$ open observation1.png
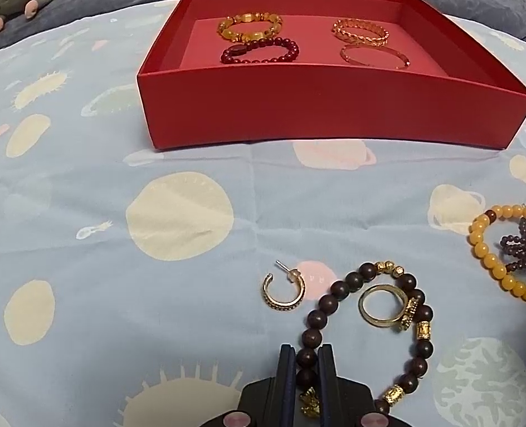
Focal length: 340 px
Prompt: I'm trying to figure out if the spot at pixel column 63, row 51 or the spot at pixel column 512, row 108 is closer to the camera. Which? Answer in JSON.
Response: {"value": "spot at pixel column 512, row 108"}

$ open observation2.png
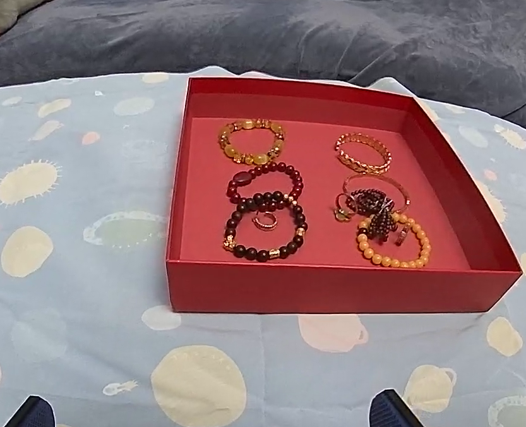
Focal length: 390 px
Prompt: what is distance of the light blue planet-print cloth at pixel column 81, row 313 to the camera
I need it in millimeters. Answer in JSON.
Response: {"value_mm": 221}

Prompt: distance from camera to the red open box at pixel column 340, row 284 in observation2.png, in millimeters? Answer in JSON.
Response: {"value_mm": 220}

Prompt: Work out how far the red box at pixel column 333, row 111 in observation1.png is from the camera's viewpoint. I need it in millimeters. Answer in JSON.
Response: {"value_mm": 180}

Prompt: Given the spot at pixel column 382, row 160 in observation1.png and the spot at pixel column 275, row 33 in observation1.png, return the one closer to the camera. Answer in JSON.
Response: {"value": "spot at pixel column 382, row 160 in observation1.png"}

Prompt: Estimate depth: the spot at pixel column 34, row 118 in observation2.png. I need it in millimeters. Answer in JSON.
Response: {"value_mm": 388}

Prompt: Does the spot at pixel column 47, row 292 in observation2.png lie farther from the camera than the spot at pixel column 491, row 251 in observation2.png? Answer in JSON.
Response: {"value": false}

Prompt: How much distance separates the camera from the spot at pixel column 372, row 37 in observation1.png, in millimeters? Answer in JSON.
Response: {"value_mm": 289}

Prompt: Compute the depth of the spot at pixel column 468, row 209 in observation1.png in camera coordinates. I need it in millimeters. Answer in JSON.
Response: {"value_mm": 165}

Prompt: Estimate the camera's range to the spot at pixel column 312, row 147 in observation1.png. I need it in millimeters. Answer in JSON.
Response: {"value_mm": 191}

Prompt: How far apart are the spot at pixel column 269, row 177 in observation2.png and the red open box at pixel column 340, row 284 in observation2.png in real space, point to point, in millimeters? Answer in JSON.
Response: {"value_mm": 144}

